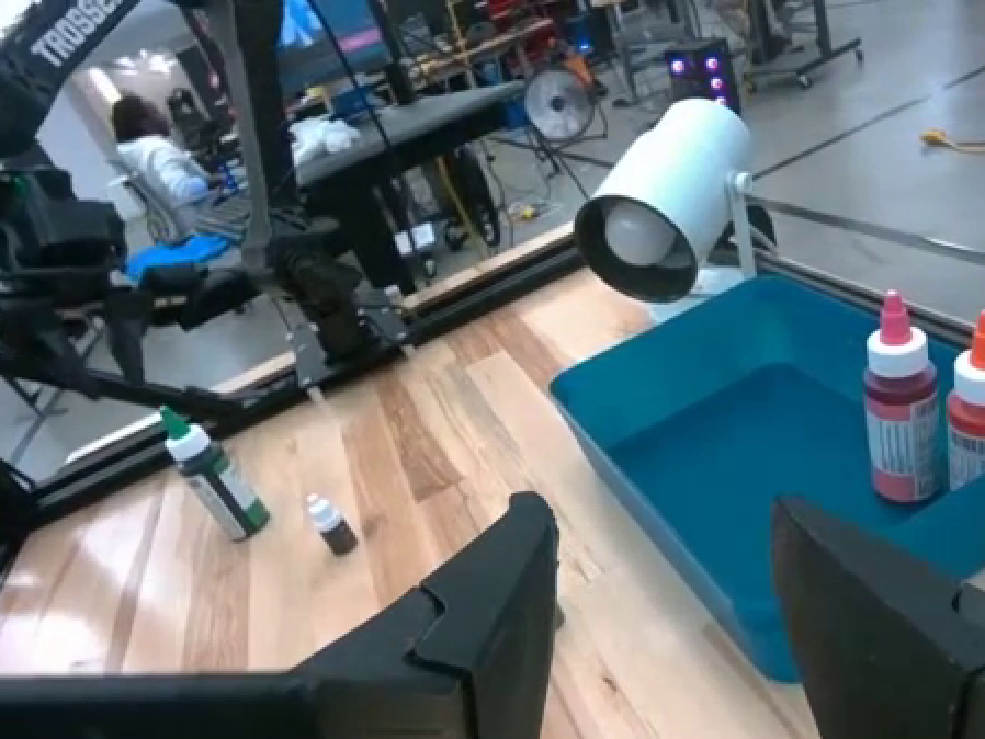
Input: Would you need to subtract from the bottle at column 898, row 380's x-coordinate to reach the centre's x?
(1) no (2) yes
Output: (2) yes
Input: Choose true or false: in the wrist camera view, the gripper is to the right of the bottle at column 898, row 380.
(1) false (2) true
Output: (1) false
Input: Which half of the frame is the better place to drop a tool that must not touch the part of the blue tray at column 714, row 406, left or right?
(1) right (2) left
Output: (2) left
